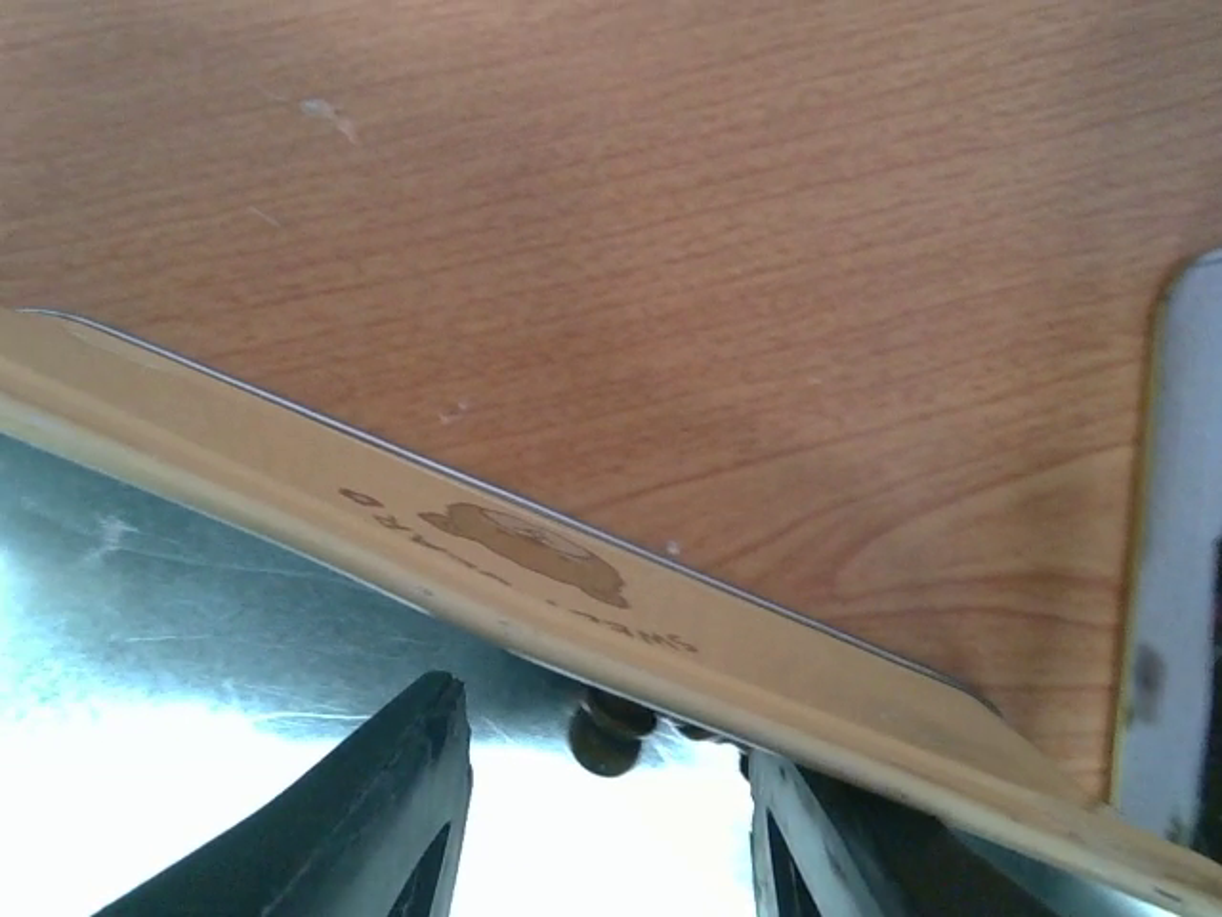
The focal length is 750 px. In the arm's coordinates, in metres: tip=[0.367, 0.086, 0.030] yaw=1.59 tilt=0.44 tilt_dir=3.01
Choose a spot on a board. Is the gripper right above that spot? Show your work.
Board: at (531, 581)
Spot straight below the gripper: (614, 664)
Gap right in the image: about -0.010 m
Gap up in the image: about 0.022 m
Image right, in the arm's axes = (cos(yaw), sin(yaw)) = (cos(1.59), sin(1.59)) = (-0.019, 1.000)
Image up, in the arm's axes = (-sin(yaw), cos(yaw)) = (-1.000, -0.019)
Move = gap right * image right + gap up * image up = -0.010 * (-0.019, 1.000) + 0.022 * (-1.000, -0.019) = (-0.022, -0.010) m
New position = tip + move = (0.367, 0.086) + (-0.022, -0.010) = (0.345, 0.076) m
Distance to move = sqrt((-0.022)^2 + (-0.010)^2) = 0.024 m
Lined up (within 0.02 m)? 0.024 >= 0.02, so no
